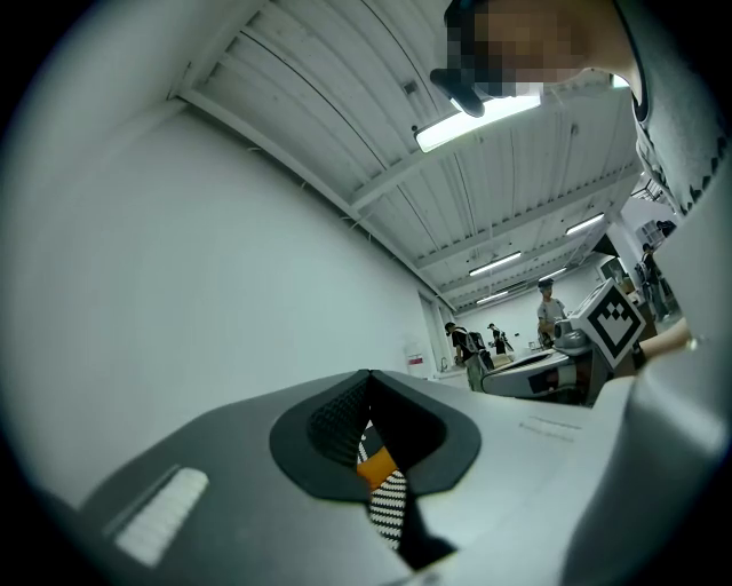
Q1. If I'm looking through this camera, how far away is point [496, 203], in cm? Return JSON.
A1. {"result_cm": 188.2}

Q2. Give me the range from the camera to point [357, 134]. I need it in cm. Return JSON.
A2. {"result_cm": 115.1}

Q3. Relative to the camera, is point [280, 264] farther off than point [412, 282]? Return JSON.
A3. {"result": false}

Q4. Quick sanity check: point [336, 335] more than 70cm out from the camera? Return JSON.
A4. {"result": true}

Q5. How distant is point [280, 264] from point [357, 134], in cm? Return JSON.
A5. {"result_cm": 124.7}

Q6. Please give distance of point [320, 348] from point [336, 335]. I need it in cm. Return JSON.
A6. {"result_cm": 17.6}

